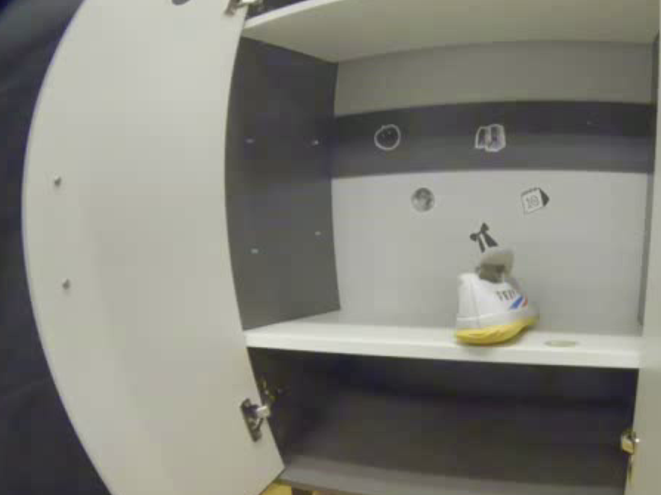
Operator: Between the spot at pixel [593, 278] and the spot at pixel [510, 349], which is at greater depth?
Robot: The spot at pixel [593, 278].
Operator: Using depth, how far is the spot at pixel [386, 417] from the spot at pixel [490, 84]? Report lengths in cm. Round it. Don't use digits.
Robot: Sixty centimetres.
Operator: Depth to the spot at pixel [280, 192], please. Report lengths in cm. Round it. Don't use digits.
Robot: Sixty-seven centimetres.
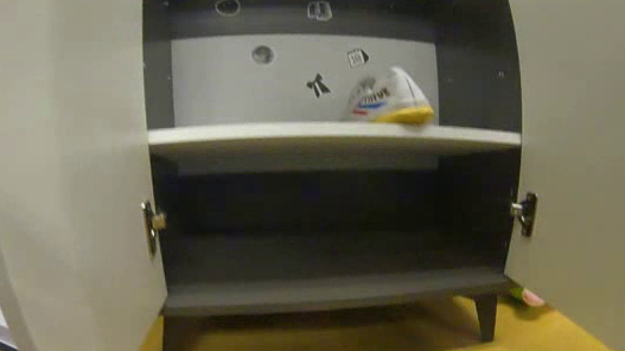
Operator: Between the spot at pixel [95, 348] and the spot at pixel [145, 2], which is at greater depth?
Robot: The spot at pixel [145, 2].
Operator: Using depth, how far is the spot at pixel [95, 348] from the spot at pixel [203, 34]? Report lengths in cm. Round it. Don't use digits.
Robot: Fifty-eight centimetres.
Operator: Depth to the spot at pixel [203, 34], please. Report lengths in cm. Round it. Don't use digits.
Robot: Sixty-one centimetres.
